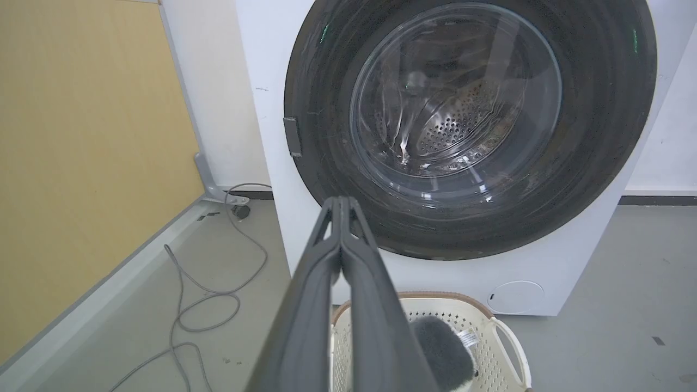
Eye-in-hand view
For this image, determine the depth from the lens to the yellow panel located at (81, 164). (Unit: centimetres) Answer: approximately 65.6 cm
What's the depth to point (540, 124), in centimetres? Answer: approximately 40.7 cm
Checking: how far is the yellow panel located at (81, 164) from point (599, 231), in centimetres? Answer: approximately 116.4 cm
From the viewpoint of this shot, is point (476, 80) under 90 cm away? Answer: yes
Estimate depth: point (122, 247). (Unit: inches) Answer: approximately 30.8 in
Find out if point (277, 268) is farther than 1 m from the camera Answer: no
